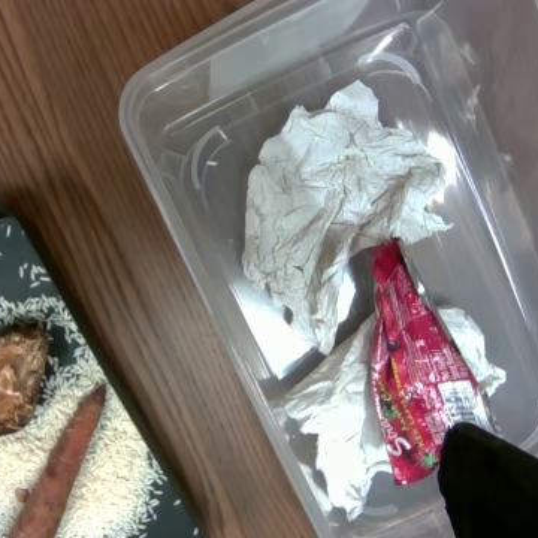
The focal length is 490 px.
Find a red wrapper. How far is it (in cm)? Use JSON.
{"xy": [426, 390], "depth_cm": 27.3}
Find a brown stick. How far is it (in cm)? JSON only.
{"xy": [41, 514], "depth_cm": 28.7}
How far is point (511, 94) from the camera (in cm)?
26.7
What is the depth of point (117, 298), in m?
0.302
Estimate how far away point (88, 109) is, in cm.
28.8
